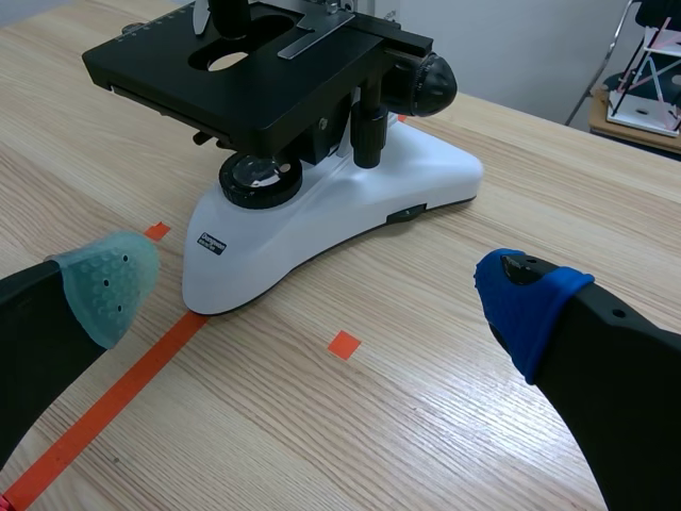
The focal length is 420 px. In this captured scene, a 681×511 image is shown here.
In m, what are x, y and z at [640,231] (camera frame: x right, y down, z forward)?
(0.290, -0.022, 0.407)

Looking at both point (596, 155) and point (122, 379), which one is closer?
point (122, 379)

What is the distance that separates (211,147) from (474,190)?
0.979ft

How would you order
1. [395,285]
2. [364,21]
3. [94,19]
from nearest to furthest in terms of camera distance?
[364,21] → [395,285] → [94,19]

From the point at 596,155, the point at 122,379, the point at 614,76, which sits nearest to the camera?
the point at 122,379

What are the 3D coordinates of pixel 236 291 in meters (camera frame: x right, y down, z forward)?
(-0.086, 0.029, 0.323)

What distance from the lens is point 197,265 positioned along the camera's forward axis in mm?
318

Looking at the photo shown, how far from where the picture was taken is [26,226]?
404 millimetres

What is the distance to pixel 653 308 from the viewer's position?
1.159 ft

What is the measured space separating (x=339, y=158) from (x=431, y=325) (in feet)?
0.52

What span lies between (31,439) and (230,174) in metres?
0.23

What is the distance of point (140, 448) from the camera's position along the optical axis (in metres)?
0.28

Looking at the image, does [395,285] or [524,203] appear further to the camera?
[524,203]

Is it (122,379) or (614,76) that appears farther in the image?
(614,76)

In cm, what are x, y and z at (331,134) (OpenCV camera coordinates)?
(-1.3, -9.5, 33.4)

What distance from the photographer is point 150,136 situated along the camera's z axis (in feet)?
1.62

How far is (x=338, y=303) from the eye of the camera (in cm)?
35.2

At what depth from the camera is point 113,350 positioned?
323 mm

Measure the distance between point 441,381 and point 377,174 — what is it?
17.8 centimetres

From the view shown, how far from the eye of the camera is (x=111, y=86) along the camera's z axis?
0.24m

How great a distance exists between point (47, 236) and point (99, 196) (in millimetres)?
63

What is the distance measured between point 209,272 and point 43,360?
0.761ft

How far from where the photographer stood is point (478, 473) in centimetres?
27.3
